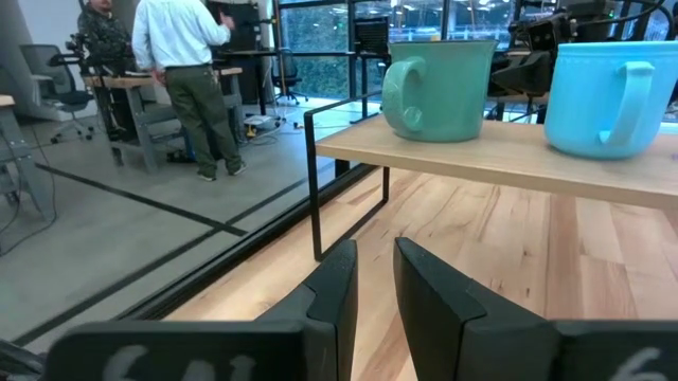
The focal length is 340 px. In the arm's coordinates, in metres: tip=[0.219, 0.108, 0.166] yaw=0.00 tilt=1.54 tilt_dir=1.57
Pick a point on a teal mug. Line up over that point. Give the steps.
Teal mug: pixel (440, 86)
Going straight down, the gripper lands: below the image
Gap right in the image ≈ 0.082 m
Gap up in the image ≈ 0.249 m
Image right, in the arm's axes = (cos(yaw), sin(yaw)) = (cos(0.00), sin(0.00)) = (1.000, 0.000)
Image up, in the arm's axes = (-sin(yaw), cos(yaw)) = (0.000, 1.000)
Move = gap right * image right + gap up * image up = 0.082 * (1.000, 0.000) + 0.249 * (0.000, 1.000) = (0.082, 0.249) m
Target = tip + move = (0.219, 0.108) + (0.082, 0.249) = (0.301, 0.357) m
Distance to move = sqrt(0.082^2 + 0.249^2) = 0.262 m
Lined up before moving (within 0.02 m)? 0.262 >= 0.02, so no
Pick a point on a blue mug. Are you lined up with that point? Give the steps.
Blue mug: pixel (612, 95)
Going straight down, the gripper lands: below the image
Gap right in the image ≈ 0.197 m
Gap up in the image ≈ 0.177 m
Image right, in the arm's axes = (cos(yaw), sin(yaw)) = (cos(0.00), sin(0.00)) = (1.000, 0.000)
Image up, in the arm's axes = (-sin(yaw), cos(yaw)) = (0.000, 1.000)
Move = gap right * image right + gap up * image up = 0.197 * (1.000, 0.000) + 0.177 * (0.000, 1.000) = (0.197, 0.177) m
Target = tip + move = (0.219, 0.108) + (0.197, 0.177) = (0.416, 0.285) m
Distance to move = sqrt(0.197^2 + 0.177^2) = 0.265 m
Lined up (within 0.02 m)? 0.265 >= 0.02, so no
